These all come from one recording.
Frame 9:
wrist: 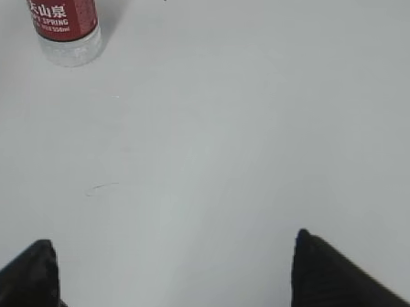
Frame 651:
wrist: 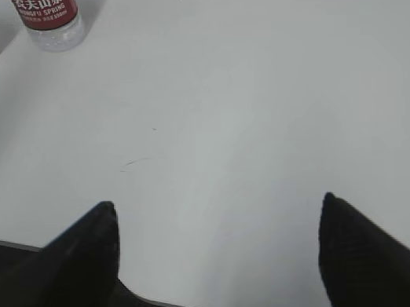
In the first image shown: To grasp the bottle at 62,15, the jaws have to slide left.
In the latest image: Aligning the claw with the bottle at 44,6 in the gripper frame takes 18.0 cm to the left and 3.6 cm up.
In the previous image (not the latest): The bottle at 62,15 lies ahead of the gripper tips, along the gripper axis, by 34.1 cm.
